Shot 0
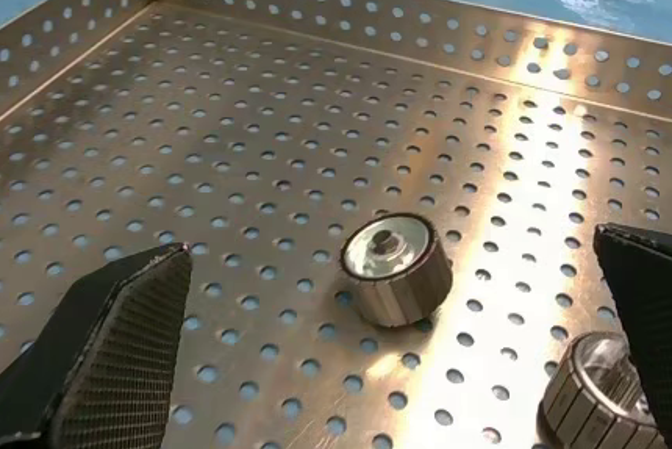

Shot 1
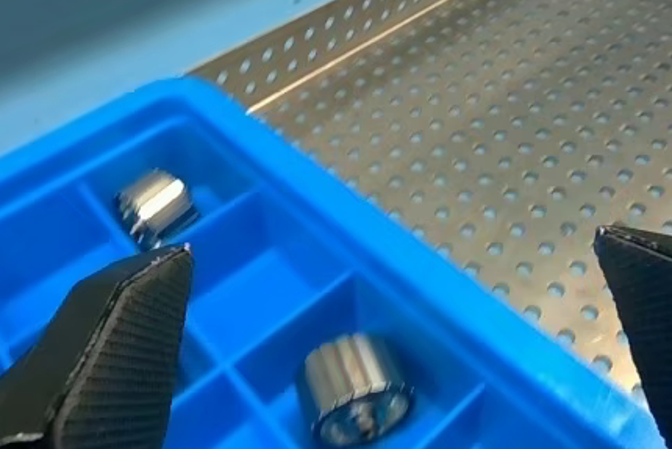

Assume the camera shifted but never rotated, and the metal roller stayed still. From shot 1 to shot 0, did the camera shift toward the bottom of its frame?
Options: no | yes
yes
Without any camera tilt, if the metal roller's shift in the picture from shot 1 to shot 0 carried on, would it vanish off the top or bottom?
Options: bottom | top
top
